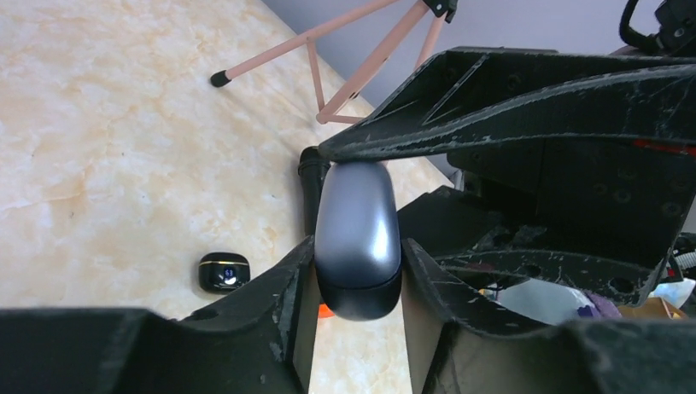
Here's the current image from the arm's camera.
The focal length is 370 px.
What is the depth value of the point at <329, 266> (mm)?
109

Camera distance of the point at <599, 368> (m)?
0.030

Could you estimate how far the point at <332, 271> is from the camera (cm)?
10.8

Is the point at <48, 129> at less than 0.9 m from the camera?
yes

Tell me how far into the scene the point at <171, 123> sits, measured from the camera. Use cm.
46.4

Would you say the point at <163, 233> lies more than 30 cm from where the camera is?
yes

